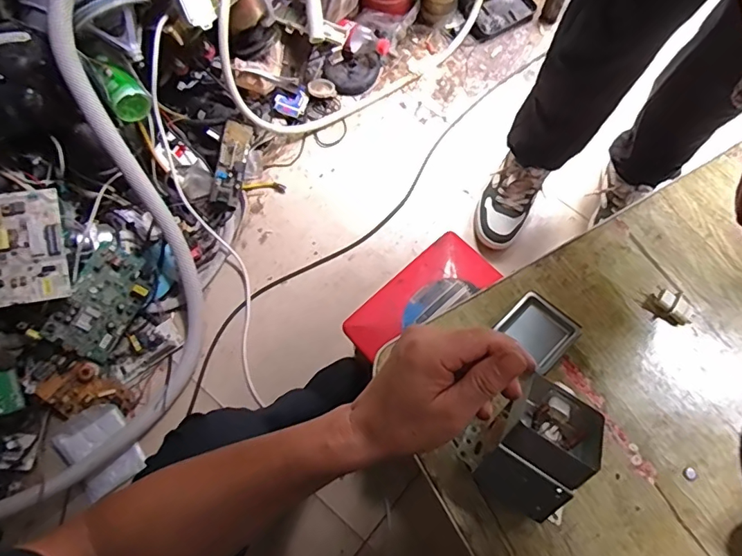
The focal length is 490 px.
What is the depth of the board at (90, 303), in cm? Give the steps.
Edge pixels: (134, 253), (69, 351)
Real size ≈ 22.7 cm
Size in the image = √((134 - 69)² + (351 - 253)²) = 118 px
Distance from the camera = focal length · real size / size in the image = 490 · 22.7 / 118 = 94.3 cm
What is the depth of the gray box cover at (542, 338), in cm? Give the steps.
Edge pixels: (514, 305), (563, 354)
Real size ≈ 7.4 cm
Size in the image = √((563 - 514)² + (354 - 305)²) = 69 px
Distance from the camera = focal length · real size / size in the image = 490 · 7.4 / 69 = 52.6 cm
